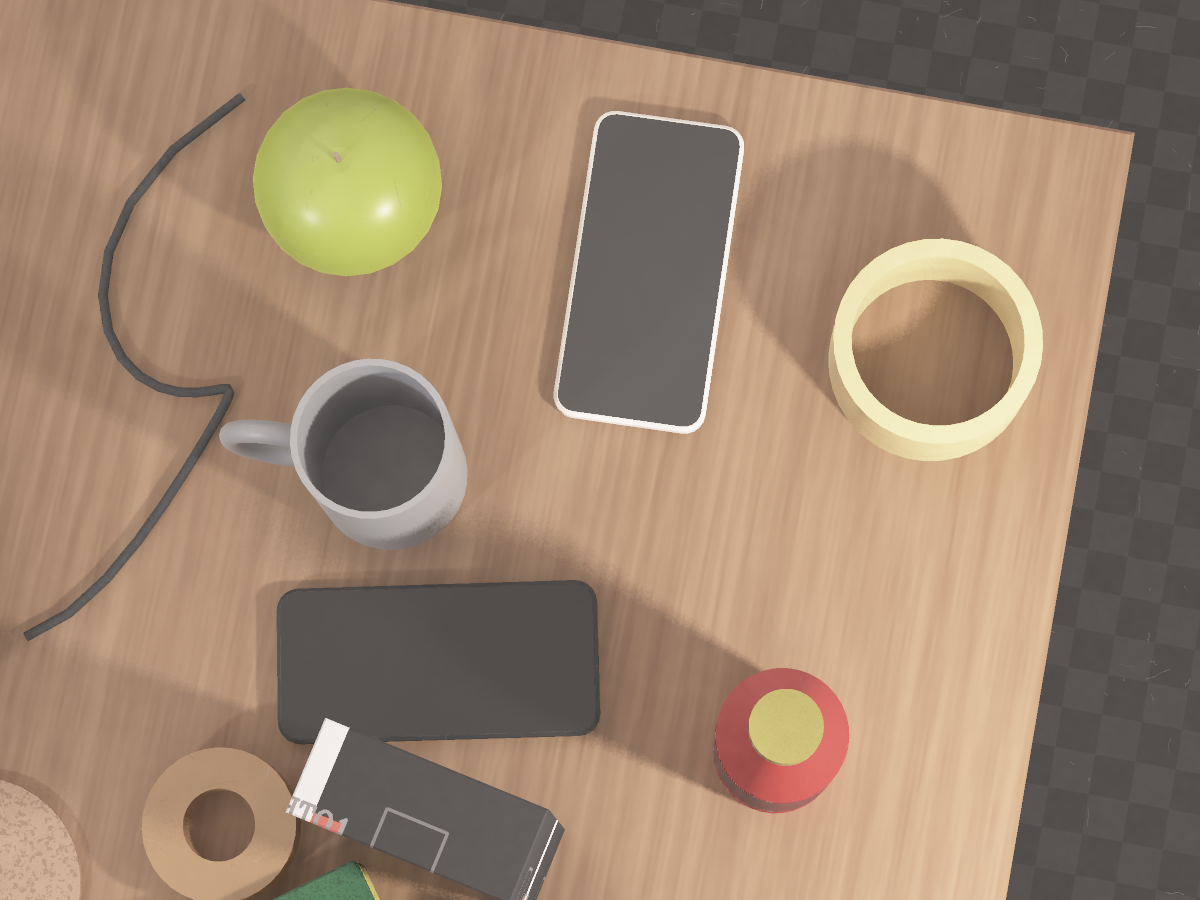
Q: what is distance of the phone at (649, 272) to the camera
A) 0.83 m
B) 1.42 m
A: B
Q: what is distance of the mug at (368, 452) to the camera
A) 2.30 m
B) 1.42 m
C) 0.54 m
D) 0.87 m
A: B
Q: what is distance of the point at (438, 408) to the camera
A) 2.27 m
B) 1.33 m
A: B
Q: what is distance of the point at (870, 257) to the camera
A) 1.43 m
B) 2.05 m
C) 1.00 m
A: A
